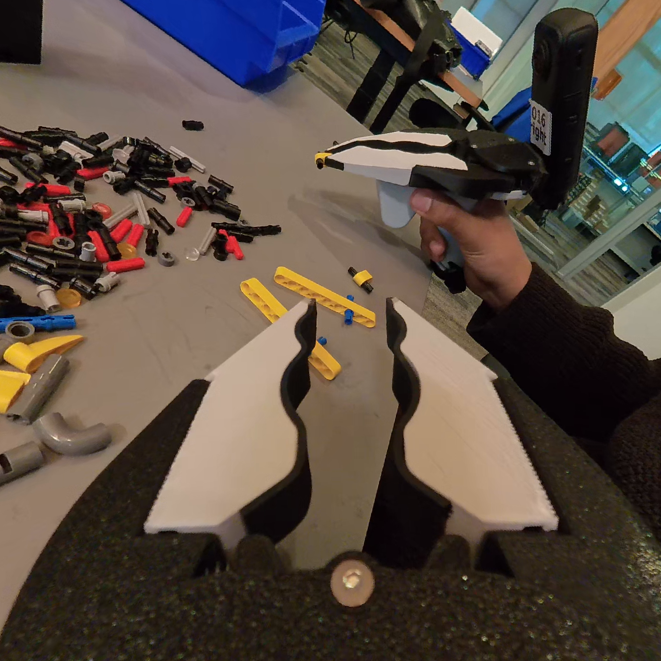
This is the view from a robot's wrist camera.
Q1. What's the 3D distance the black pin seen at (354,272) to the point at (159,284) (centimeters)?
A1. Roughly 13.3 cm.

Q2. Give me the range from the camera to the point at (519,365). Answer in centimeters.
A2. Roughly 32.7 cm.

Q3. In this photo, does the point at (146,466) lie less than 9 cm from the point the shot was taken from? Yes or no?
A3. Yes.

